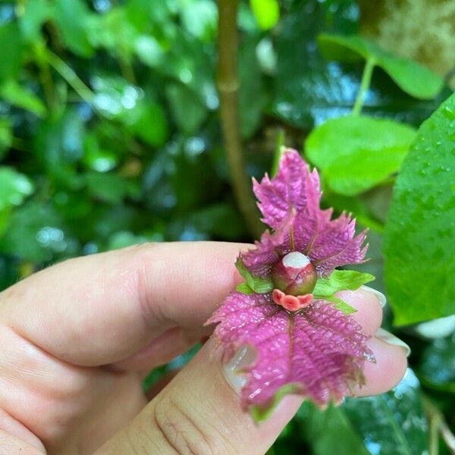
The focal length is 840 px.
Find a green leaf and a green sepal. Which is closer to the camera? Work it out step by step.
Green leaf: pixel (383, 59), depth ≈ 27.0 cm
Green sepal: pixel (339, 285), depth ≈ 18.5 cm
Compare the depths: 18.5 < 27.0
Answer: green sepal
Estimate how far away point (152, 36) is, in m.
0.39
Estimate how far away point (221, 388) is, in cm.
19.2
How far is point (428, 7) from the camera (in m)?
0.28
